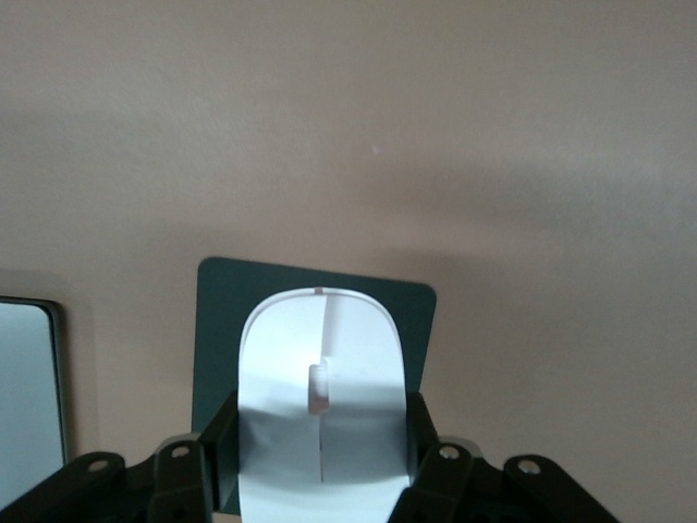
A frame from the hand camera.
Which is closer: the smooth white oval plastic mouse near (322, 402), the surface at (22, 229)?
The smooth white oval plastic mouse near (322, 402)
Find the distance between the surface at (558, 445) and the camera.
32 cm
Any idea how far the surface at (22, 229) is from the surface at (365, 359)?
27 cm
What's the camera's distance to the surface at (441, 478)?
10 cm
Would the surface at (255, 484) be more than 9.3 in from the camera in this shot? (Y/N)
N
